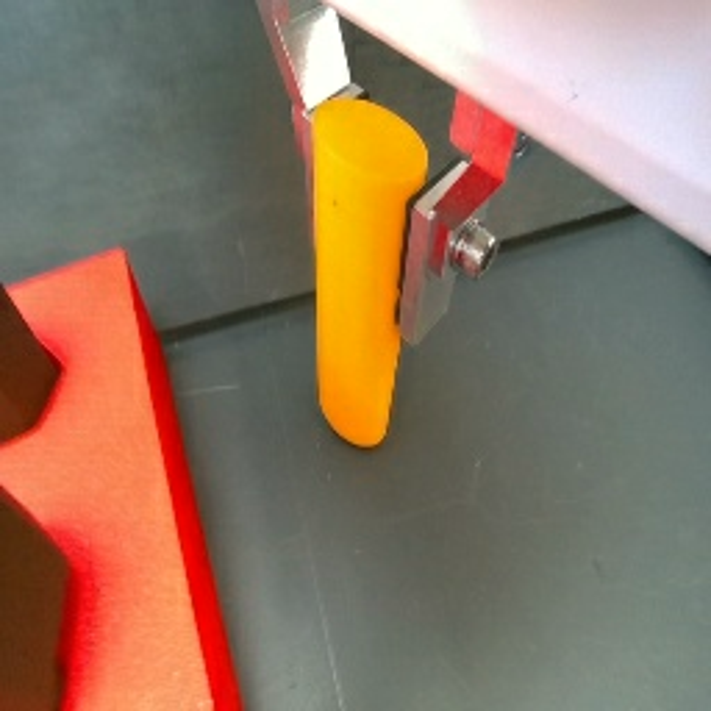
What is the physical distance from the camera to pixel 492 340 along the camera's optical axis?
219 mm

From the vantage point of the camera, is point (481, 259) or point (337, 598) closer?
point (481, 259)

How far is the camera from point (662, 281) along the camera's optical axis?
0.240 meters

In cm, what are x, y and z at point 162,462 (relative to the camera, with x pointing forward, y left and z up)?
(13.2, 5.6, -2.4)

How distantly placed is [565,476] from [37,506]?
191 mm

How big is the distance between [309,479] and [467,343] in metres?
0.095

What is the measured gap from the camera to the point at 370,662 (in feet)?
0.491

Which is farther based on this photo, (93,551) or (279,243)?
(279,243)

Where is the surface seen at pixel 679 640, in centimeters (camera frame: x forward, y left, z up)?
(15.3, -11.8, -7.5)

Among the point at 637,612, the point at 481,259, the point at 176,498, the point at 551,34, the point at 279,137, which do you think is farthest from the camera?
the point at 279,137

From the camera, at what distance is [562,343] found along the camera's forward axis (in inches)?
8.62

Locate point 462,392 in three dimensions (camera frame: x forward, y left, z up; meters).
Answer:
(0.204, -0.054, -0.012)

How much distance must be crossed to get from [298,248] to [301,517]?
0.100m

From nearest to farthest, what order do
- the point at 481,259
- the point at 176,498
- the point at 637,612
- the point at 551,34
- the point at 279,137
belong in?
1. the point at 551,34
2. the point at 481,259
3. the point at 176,498
4. the point at 637,612
5. the point at 279,137

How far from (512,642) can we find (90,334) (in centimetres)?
17.2

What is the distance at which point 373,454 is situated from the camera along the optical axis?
0.189 m

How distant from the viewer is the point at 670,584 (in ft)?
0.532

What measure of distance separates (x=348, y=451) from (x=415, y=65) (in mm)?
149

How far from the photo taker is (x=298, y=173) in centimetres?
21.4

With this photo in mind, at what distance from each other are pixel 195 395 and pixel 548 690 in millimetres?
166

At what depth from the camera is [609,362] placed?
0.697 ft

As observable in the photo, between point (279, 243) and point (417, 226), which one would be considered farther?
point (279, 243)

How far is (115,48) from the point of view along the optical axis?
0.629 ft
